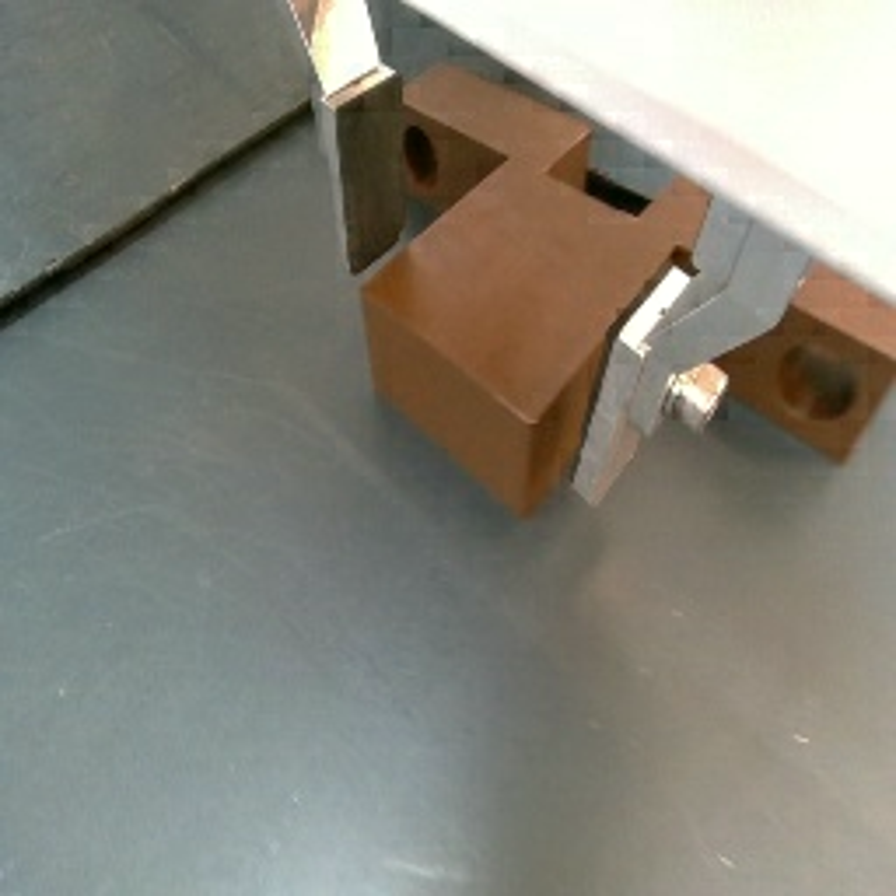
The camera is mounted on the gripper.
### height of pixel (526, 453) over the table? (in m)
0.022

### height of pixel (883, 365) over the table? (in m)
0.027

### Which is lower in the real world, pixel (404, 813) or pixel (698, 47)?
pixel (404, 813)

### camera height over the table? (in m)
0.124

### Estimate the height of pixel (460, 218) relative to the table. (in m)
0.030

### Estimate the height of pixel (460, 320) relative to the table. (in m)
0.030

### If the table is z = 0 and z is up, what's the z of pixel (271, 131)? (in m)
0.000

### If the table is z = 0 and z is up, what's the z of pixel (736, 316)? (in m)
0.060

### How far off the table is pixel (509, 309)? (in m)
0.030

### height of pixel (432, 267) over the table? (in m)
0.030

